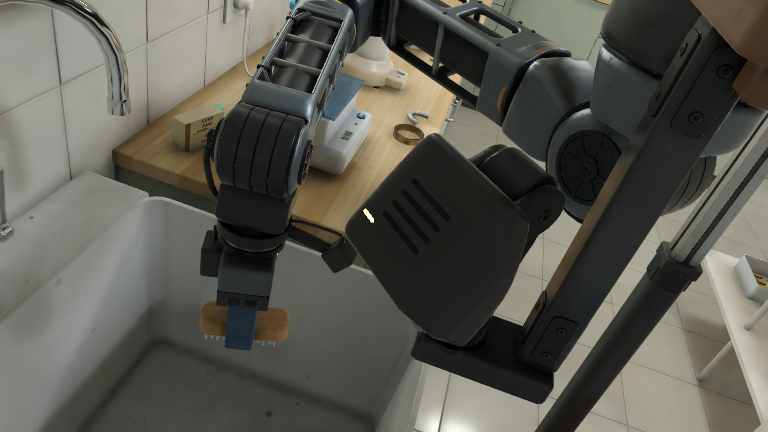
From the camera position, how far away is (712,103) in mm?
265

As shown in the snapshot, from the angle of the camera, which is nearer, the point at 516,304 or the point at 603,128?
the point at 603,128

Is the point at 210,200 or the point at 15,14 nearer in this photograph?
the point at 15,14

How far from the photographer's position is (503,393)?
1831mm

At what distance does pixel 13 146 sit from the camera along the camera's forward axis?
28.66 inches

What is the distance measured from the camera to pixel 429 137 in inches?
12.30

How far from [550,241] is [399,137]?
161.1 centimetres

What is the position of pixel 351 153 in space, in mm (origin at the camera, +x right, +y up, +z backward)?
(-60, 116, -1042)

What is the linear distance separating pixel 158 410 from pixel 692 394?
6.167 feet

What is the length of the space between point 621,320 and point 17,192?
92.6 centimetres

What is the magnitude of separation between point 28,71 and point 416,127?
74.1 centimetres

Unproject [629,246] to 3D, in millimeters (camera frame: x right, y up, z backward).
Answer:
(139, -17, -319)

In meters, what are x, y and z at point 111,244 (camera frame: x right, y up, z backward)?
(-0.391, -0.041, -0.807)

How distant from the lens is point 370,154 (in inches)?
44.35

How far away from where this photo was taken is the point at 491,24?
3238mm

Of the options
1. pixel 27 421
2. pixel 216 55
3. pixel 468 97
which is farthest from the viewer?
pixel 216 55

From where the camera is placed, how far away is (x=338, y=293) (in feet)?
2.891

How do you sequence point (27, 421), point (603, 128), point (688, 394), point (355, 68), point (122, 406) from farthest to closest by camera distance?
point (688, 394), point (355, 68), point (122, 406), point (27, 421), point (603, 128)

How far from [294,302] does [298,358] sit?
12.4 centimetres

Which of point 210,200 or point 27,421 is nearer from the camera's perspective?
point 27,421

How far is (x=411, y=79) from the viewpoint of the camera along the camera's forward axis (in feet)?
4.863

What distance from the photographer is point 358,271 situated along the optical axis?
0.850 m

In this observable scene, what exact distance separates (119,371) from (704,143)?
3.091ft
